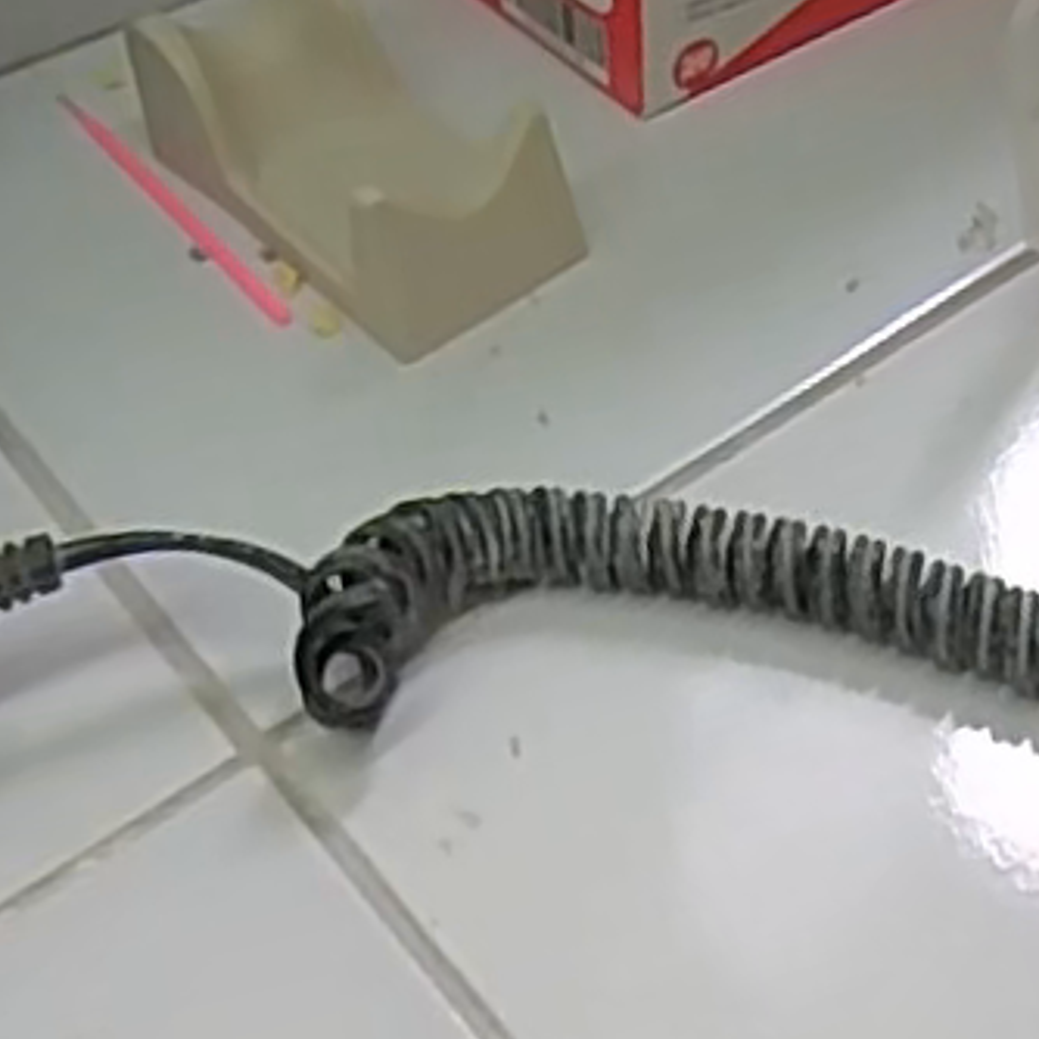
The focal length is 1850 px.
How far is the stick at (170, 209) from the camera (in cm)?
39.1
